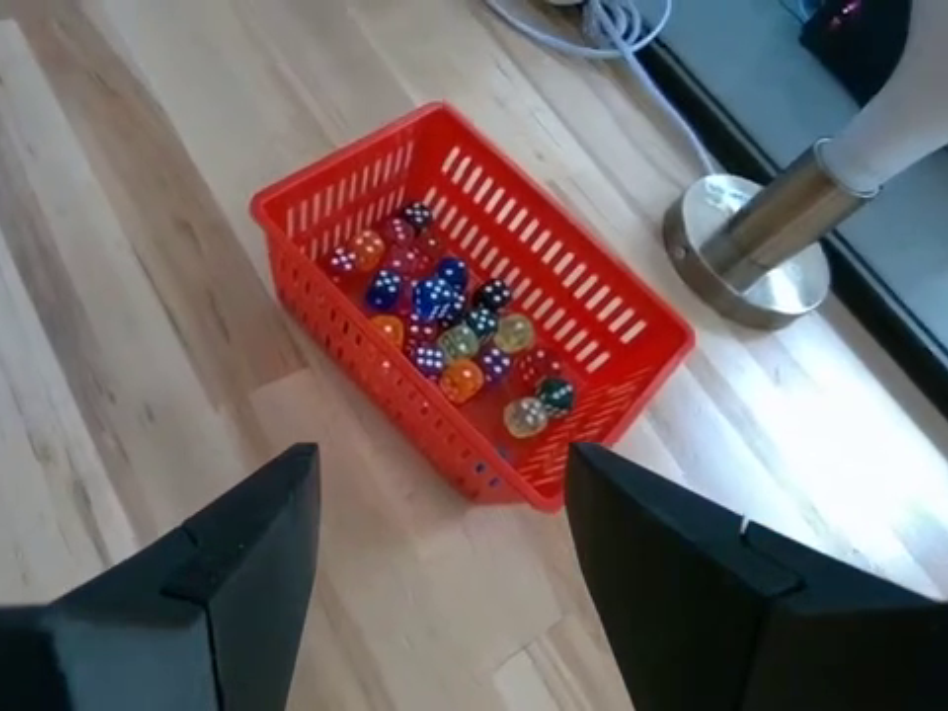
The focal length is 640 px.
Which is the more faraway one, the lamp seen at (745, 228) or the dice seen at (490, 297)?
The lamp
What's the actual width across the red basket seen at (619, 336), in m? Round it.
About 0.15 m
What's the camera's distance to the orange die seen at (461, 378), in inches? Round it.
About 11 in
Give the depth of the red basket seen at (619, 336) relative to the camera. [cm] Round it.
About 28 cm
